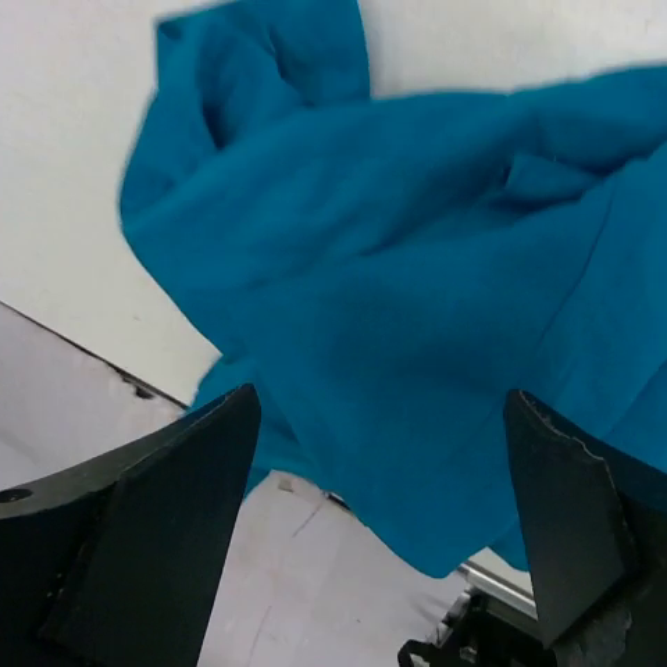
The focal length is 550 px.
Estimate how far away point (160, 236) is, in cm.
20.2
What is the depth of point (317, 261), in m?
0.188
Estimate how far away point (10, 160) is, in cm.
26.9
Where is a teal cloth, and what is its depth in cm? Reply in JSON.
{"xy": [614, 246], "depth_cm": 16.1}
